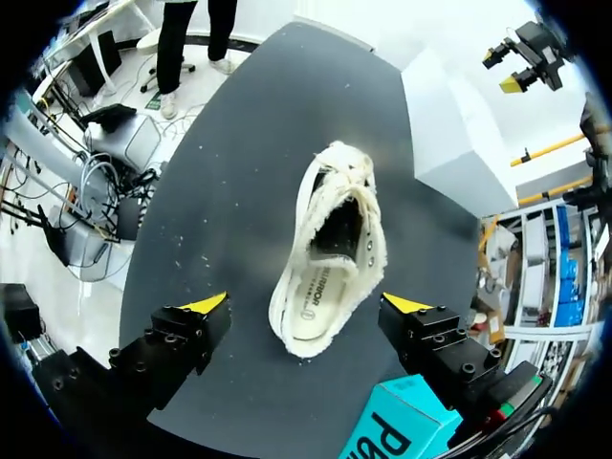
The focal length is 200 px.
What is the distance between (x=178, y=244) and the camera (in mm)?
206

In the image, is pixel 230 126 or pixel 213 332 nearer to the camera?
pixel 213 332

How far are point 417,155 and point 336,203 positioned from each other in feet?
0.909

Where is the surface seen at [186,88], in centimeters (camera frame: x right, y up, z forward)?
(-79.3, 91.0, 91.0)

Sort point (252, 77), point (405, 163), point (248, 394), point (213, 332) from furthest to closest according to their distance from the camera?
1. point (405, 163)
2. point (252, 77)
3. point (248, 394)
4. point (213, 332)

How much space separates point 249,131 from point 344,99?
194 mm

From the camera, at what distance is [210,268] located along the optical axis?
0.215m

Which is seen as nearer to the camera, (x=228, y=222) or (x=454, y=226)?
(x=228, y=222)

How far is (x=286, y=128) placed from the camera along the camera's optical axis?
0.895 ft

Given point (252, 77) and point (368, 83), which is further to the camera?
point (368, 83)

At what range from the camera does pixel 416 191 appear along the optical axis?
1.109 ft

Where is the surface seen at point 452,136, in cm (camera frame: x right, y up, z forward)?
(24.6, 15.6, 25.4)

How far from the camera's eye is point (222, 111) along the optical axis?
0.808 ft

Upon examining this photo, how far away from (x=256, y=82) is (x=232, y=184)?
7.61 inches

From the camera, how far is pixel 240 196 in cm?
23.9

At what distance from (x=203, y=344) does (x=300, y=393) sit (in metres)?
0.238

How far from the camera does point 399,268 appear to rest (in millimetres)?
300

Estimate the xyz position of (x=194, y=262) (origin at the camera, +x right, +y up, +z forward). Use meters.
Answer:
(-0.134, -0.041, 0.210)

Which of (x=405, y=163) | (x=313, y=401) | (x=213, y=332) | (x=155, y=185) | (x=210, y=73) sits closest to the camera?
(x=213, y=332)

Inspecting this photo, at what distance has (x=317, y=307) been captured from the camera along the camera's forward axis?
0.224m

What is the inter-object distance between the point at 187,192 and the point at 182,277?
104 mm

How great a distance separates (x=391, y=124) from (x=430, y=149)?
0.095 metres

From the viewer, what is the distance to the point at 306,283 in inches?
8.98
